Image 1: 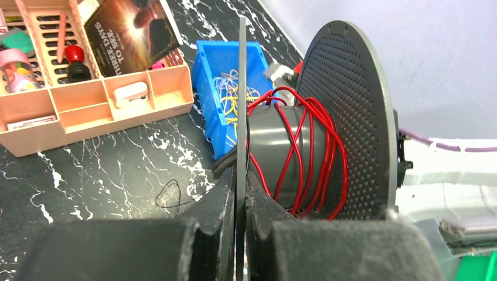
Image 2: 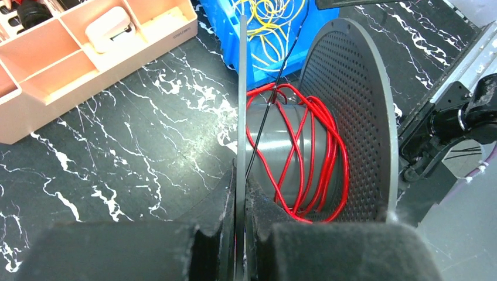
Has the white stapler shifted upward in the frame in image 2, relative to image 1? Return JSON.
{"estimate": "yes"}

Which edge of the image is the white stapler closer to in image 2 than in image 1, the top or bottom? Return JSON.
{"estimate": "top"}

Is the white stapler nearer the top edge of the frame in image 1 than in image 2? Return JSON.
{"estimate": "no"}

